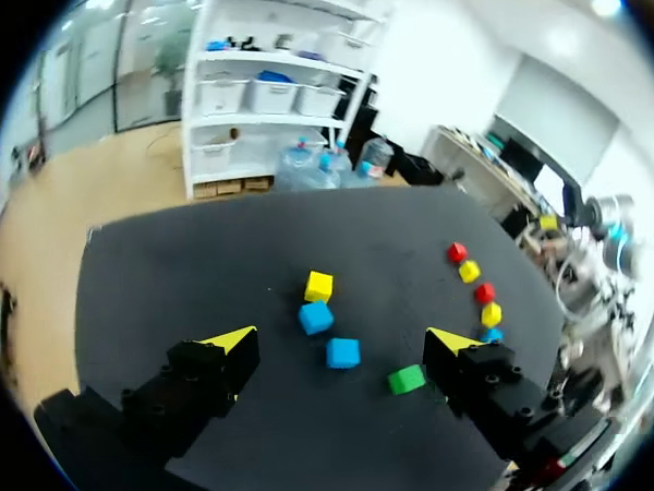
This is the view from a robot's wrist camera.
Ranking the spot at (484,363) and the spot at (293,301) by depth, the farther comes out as the spot at (293,301).
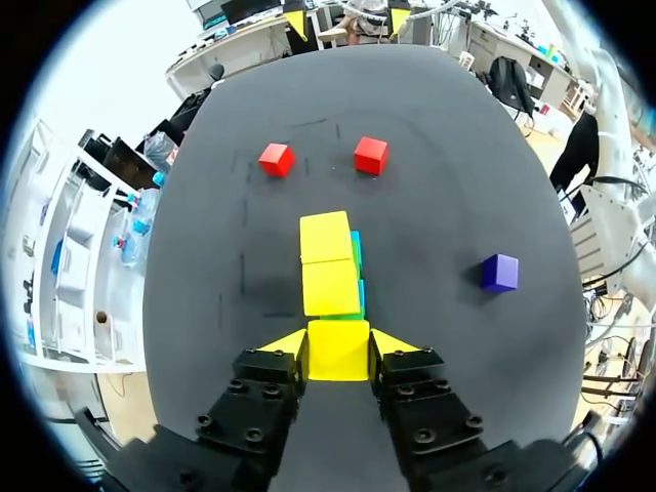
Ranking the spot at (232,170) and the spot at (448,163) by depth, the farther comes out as the spot at (232,170).
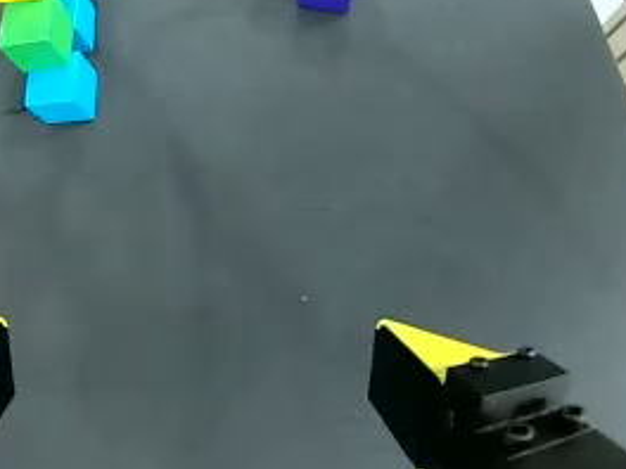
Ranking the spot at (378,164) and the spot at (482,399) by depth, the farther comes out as the spot at (378,164).
